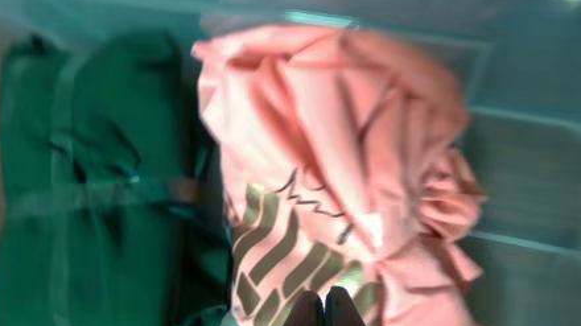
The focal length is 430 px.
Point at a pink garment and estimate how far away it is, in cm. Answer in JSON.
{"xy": [334, 115], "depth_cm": 16.5}
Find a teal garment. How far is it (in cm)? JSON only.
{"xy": [111, 275], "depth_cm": 20.4}
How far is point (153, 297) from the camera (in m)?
0.197
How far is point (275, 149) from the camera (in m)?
0.174
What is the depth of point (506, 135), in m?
0.240
